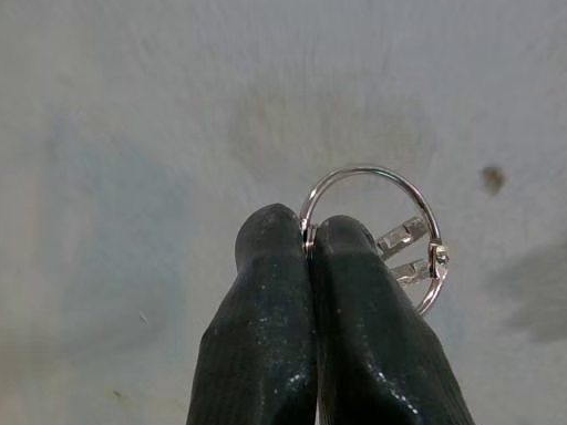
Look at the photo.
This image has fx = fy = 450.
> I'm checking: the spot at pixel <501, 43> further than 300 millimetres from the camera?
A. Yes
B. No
B
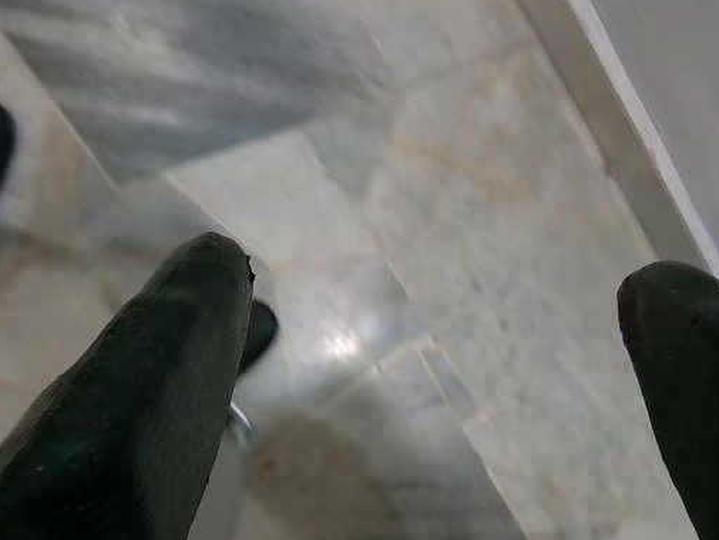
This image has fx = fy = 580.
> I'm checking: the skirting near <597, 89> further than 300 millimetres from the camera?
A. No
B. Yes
B
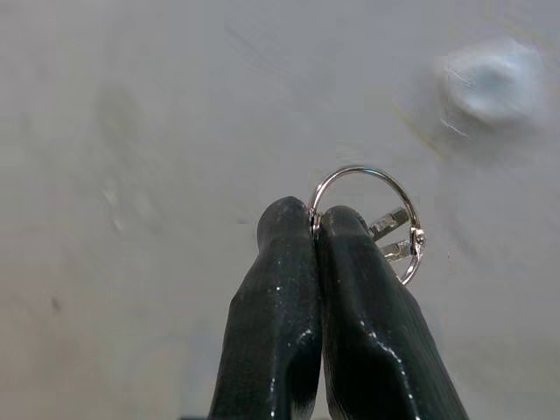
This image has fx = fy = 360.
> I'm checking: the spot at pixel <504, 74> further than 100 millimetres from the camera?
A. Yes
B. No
A
